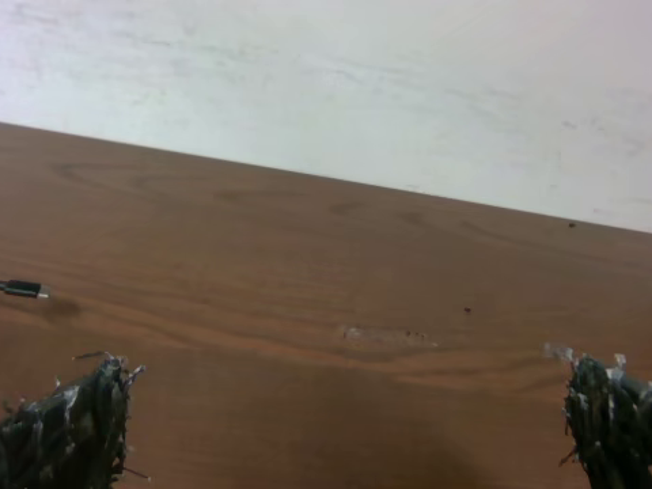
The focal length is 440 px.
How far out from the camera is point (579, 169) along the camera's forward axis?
0.57 m

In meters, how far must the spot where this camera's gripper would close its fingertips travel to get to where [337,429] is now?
0.20

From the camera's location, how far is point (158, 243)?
421 mm

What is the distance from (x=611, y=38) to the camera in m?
0.50

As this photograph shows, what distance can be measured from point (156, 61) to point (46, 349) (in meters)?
0.39

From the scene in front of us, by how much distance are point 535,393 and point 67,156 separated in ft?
1.86

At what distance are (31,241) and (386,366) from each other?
326mm

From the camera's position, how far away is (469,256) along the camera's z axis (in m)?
0.49

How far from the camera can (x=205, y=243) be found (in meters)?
0.43

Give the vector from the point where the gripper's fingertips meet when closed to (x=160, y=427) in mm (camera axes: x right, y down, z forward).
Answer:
(-101, 74, 169)

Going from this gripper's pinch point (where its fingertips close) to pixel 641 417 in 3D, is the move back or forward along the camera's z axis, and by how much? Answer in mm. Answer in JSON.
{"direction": "back", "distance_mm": 26}

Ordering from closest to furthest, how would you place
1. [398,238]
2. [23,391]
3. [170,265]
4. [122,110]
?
1. [23,391]
2. [170,265]
3. [398,238]
4. [122,110]

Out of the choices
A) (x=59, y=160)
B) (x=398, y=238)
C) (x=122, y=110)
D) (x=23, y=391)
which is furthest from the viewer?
(x=122, y=110)

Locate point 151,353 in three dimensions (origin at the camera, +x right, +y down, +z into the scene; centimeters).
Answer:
(-12.1, 7.6, 30.9)

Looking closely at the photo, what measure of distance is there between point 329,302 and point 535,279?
0.24 m

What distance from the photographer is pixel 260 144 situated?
1.932ft

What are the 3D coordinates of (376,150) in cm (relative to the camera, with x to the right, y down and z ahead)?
(6.8, -12.5, 58.1)

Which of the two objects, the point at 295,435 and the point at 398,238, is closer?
the point at 295,435

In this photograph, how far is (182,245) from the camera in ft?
1.39

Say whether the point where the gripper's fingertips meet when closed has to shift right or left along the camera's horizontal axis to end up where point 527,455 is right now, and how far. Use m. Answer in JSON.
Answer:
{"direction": "right", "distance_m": 0.128}

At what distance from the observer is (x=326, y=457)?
0.26 m

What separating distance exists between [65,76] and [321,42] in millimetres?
329

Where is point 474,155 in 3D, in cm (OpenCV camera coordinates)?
(19.6, -11.7, 57.4)

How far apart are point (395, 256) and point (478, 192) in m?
0.21

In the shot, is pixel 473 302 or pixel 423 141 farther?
pixel 423 141

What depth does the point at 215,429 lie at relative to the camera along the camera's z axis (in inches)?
10.49

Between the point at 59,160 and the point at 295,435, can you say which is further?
the point at 59,160
